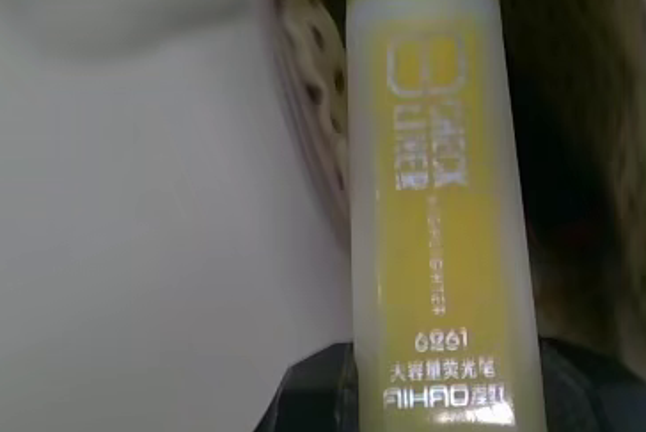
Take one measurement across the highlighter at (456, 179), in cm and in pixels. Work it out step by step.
True size ~ 2.3 cm
Opposite edges: (351, 188), (517, 175)
Size in pixels = sqrt((517 - 351)**2 + (188 - 175)**2) = 167 px
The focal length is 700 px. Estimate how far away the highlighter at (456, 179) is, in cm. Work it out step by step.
Depth = focal length * true size / size in pixels = 700 * 2.3 / 167 = 9.6 cm
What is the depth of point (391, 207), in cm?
9.7
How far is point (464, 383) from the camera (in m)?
0.089
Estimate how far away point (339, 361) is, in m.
0.087
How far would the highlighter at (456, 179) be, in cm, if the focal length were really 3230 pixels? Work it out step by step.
Depth = focal length * true size / size in pixels = 3230 * 2.3 / 167 = 44.5 cm
